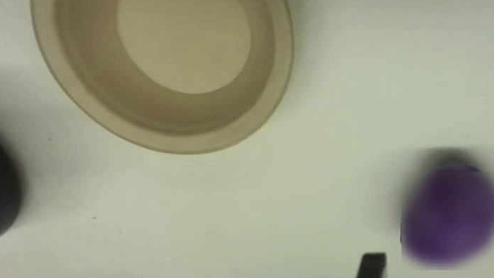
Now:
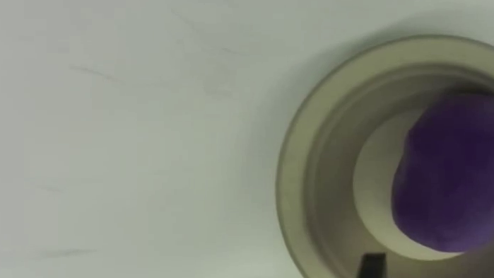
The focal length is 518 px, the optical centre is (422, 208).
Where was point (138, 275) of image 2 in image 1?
out of view
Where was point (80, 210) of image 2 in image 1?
out of view
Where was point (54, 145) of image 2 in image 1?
out of view
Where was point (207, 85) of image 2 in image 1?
out of view
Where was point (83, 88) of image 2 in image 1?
out of view
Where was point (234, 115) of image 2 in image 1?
out of view
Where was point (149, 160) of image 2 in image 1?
out of view
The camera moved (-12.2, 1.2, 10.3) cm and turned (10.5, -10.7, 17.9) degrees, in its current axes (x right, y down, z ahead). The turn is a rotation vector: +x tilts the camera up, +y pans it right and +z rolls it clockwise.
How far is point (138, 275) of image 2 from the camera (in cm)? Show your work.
Match in image 1: out of view, so can't triangulate
Estimated depth ≈ 30.8 cm
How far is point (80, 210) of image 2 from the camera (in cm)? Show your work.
Match in image 1: out of view, so can't triangulate
Estimated depth ≈ 29.9 cm
